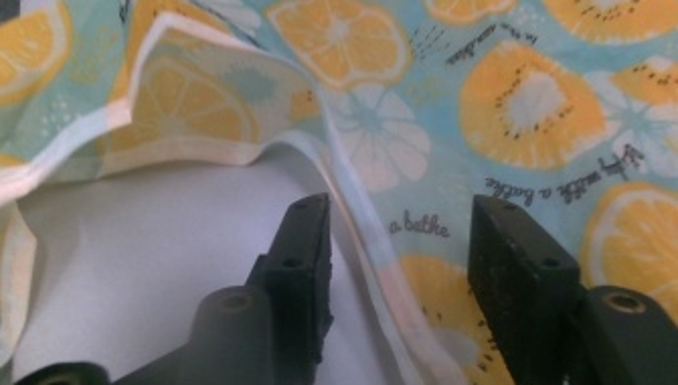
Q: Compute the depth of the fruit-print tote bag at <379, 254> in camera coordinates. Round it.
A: Around 4 in.
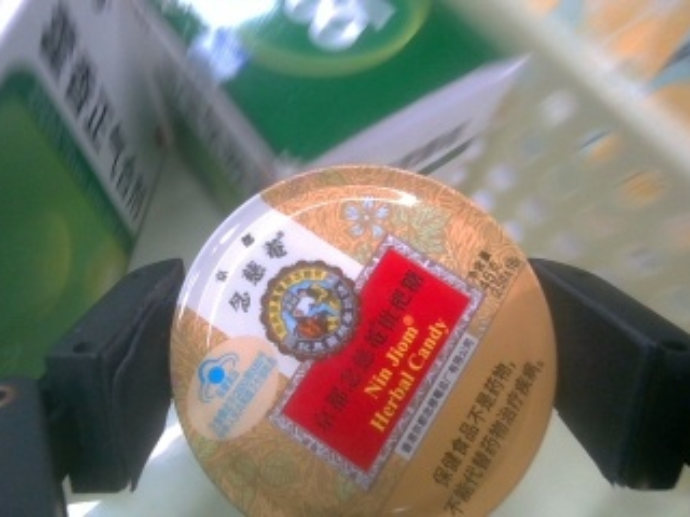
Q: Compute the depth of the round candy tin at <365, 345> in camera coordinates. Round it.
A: Around 3 in.
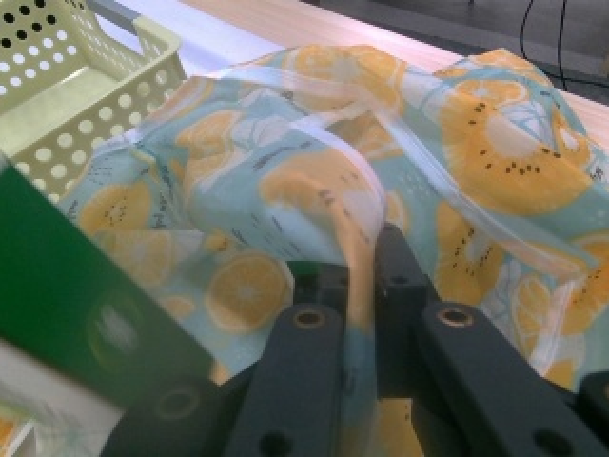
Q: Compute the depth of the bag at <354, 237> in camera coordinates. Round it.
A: Around 4 in.
